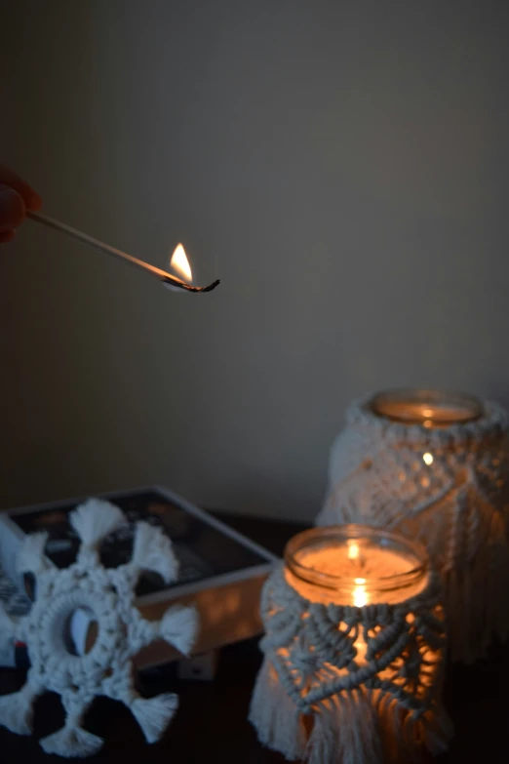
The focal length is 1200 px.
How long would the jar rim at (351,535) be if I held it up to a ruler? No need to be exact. 6 centimetres.
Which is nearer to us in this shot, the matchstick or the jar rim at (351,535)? The matchstick.
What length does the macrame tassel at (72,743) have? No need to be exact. 3 centimetres.
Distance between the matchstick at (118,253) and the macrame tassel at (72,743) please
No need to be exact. 21 centimetres.
